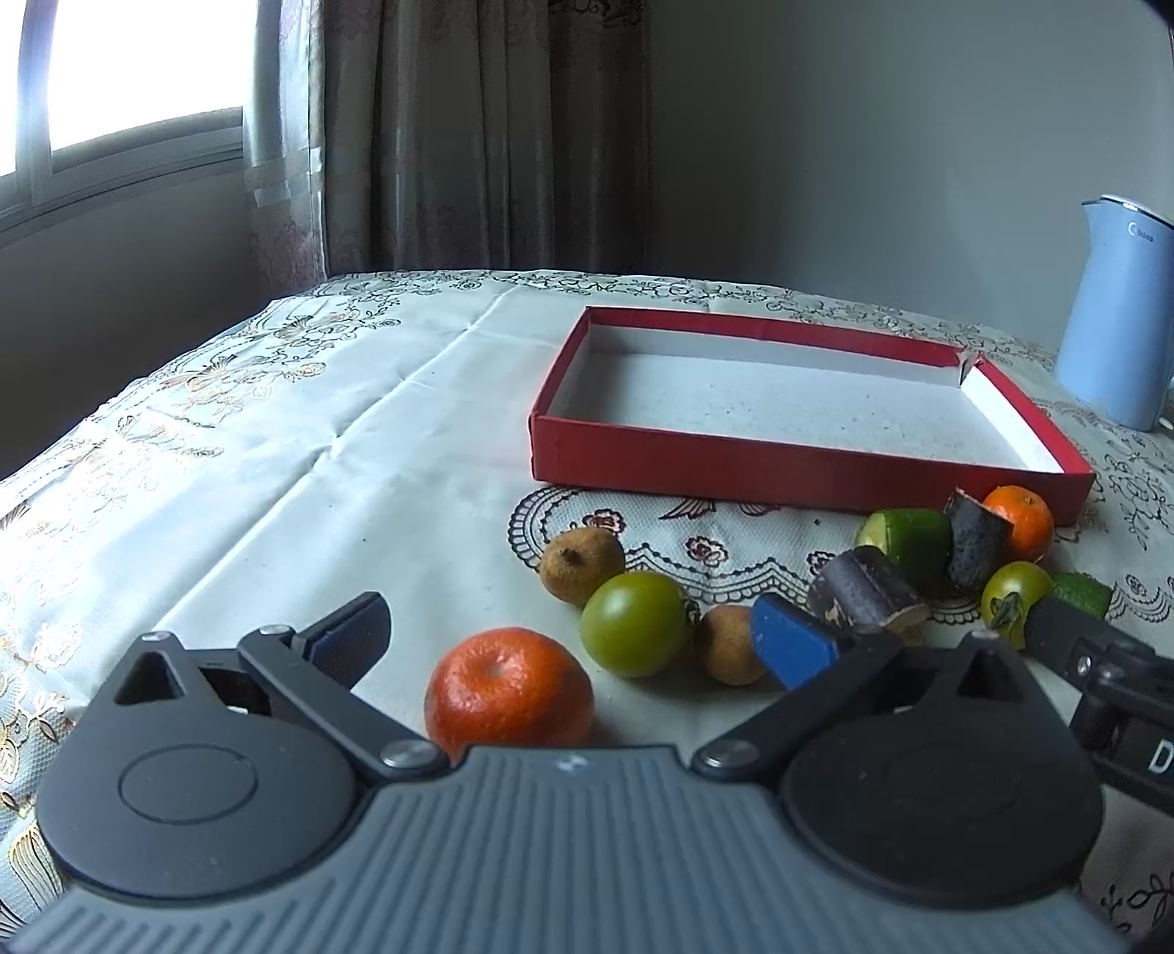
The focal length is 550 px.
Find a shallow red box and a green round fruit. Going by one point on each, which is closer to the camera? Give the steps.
Shallow red box: pixel (650, 402), depth ≈ 32.5 cm
Green round fruit: pixel (633, 624), depth ≈ 15.1 cm
Comparison: 15.1 < 32.5
Closer: green round fruit
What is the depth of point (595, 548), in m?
0.184
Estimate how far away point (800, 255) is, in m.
1.063
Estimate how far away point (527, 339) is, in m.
0.420
